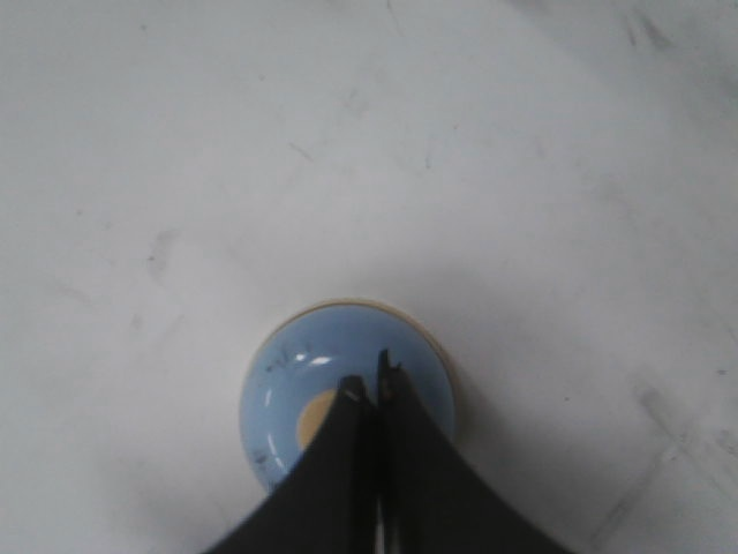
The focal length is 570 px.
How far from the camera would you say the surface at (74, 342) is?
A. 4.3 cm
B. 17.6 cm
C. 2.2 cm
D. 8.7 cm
B
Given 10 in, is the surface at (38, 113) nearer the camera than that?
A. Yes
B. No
A
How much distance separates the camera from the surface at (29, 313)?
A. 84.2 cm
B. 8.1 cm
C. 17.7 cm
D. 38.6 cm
C
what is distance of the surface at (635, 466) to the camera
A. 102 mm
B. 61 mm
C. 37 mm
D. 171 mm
D
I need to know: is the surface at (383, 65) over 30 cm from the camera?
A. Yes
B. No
B
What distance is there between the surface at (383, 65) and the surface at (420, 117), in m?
0.020 m.
